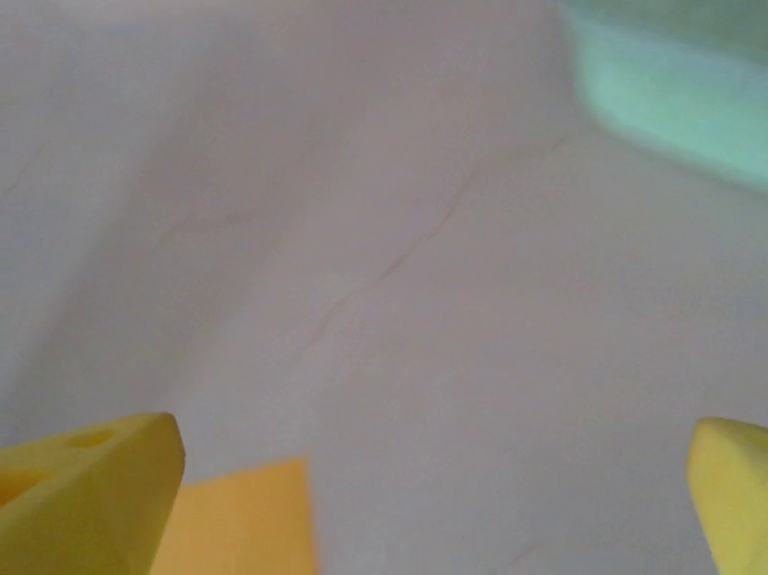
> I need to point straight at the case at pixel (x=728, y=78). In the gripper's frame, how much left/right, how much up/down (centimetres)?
Go 12.1 centimetres right and 3.9 centimetres up.
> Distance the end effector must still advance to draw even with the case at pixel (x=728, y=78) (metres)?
0.159 metres.
